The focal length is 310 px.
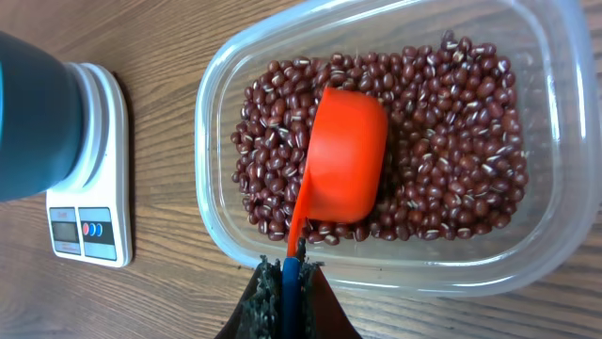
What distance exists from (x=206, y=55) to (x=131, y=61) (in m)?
0.120

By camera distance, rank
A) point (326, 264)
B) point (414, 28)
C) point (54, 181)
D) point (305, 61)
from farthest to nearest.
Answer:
point (54, 181) → point (326, 264) → point (414, 28) → point (305, 61)

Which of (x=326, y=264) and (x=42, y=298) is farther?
(x=42, y=298)

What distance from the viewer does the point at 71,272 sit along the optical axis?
0.385 meters

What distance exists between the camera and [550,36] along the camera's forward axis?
0.470ft

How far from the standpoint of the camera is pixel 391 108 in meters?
0.141

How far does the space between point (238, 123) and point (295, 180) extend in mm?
50

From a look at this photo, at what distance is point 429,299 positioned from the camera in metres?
0.170

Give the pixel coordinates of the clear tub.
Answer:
(209,113)

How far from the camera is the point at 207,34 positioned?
0.887 ft

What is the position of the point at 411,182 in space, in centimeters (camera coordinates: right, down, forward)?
(5.0, 0.6, 13.6)

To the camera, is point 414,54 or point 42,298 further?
point 42,298

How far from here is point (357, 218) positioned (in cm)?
13.1

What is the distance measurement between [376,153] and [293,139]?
45 millimetres

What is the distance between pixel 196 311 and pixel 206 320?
14mm

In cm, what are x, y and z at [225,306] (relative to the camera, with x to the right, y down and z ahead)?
(-6.0, 11.3, 24.8)

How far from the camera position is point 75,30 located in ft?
1.325

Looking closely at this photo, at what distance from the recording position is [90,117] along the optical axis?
0.292 metres

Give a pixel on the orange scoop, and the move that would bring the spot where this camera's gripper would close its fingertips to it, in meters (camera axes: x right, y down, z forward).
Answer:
[345, 155], offset (0.018, -0.040, 0.024)
